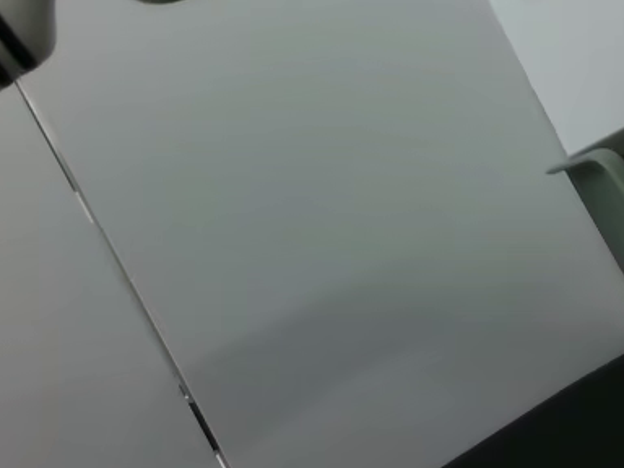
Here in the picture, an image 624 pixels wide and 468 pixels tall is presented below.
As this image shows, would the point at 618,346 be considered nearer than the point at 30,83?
No

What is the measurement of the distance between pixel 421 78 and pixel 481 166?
95mm

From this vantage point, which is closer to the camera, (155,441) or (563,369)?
(155,441)

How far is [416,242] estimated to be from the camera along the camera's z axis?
82.8 centimetres

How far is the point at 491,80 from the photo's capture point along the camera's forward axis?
2.922ft

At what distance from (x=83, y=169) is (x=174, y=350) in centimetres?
15.0

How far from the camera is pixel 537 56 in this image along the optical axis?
89.8 centimetres

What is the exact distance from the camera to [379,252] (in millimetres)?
813

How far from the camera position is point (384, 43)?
2.790 feet

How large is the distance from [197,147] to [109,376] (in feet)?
0.610

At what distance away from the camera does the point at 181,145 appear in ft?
2.524

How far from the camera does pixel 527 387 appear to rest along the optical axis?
83.2cm

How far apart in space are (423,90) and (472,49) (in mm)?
71

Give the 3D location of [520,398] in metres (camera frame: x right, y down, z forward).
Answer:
(0.176, 0.139, 0.827)

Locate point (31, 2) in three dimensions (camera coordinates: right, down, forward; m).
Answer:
(-0.101, -0.084, 0.360)

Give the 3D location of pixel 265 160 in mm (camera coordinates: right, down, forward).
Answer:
(-37, -60, 791)

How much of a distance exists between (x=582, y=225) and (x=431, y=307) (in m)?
0.178

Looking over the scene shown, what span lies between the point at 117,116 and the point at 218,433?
251 mm

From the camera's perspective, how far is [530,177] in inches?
34.74

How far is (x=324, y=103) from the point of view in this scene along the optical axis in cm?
81.8

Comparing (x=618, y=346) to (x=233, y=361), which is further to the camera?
(x=618, y=346)
